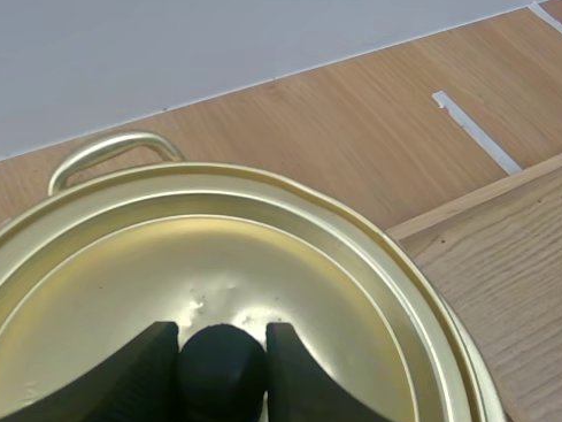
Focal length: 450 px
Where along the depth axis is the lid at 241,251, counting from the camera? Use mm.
148
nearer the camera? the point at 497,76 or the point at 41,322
point at 41,322
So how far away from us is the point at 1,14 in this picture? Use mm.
196
